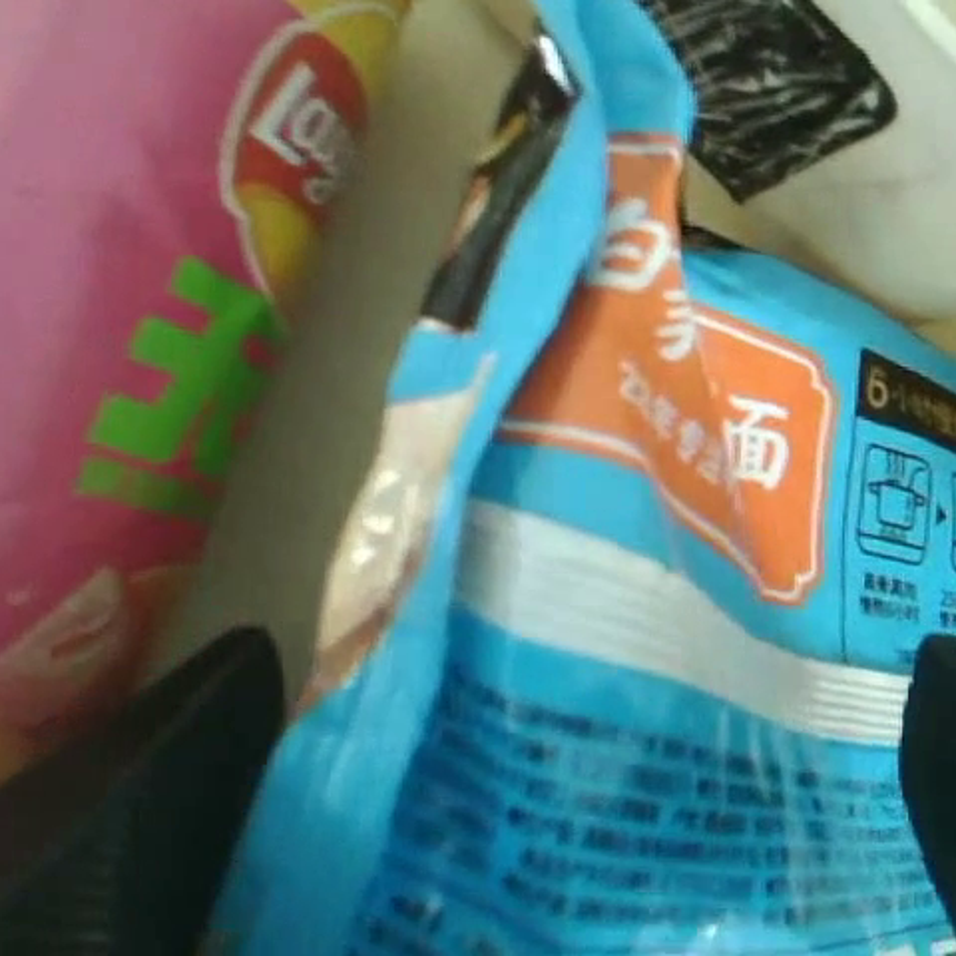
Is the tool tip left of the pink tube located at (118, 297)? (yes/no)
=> no
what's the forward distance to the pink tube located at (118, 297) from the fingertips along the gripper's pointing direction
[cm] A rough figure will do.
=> Estimated 1 cm.
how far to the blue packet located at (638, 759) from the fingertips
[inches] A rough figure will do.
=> I estimate 1 in.
